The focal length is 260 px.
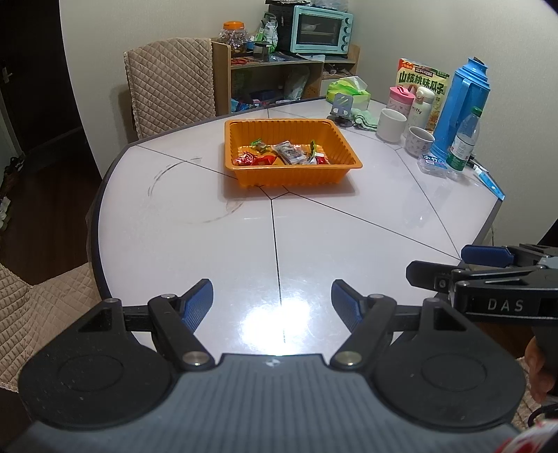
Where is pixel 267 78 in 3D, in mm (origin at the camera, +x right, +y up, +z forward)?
(-38, 960, 1578)

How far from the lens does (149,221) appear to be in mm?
457

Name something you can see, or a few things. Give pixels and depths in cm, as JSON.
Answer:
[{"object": "orange tray", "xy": [296, 176], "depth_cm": 52.2}, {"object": "counter", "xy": [209, 251], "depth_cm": 42.3}]

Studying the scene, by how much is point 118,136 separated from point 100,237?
3.946 feet

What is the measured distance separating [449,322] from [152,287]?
0.395 meters

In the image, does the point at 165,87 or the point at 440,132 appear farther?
the point at 165,87

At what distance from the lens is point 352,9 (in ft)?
3.938

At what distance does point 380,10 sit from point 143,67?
4.447ft

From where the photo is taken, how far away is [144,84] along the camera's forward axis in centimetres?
100.3

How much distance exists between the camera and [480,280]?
10.3 centimetres

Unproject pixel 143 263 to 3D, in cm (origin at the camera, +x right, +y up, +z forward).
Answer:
(-21.7, -7.3, 39.5)

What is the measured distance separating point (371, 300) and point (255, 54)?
1401 mm

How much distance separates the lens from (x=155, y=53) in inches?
37.24

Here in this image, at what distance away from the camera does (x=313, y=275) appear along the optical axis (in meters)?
0.405

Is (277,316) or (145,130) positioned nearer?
(277,316)

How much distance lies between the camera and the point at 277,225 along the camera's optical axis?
0.471 m

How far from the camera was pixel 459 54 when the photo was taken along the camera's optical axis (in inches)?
33.40

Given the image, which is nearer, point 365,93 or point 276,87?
point 365,93
